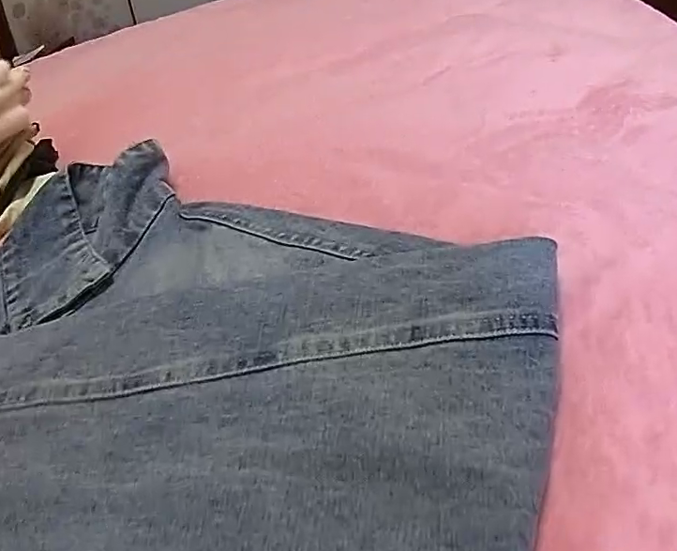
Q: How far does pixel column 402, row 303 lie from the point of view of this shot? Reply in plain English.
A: The camera is separated from pixel column 402, row 303 by 273 mm.
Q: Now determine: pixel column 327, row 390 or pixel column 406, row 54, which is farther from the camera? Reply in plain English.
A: Of pixel column 327, row 390 and pixel column 406, row 54, the one farther from the camera is pixel column 406, row 54.
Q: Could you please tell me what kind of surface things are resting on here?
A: A soft-looking pink cloth surface
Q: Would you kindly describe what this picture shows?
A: A blue denim garment with visible seams lies on a pink cloth-covered surface, with some other fabric partly visible at the left edge.
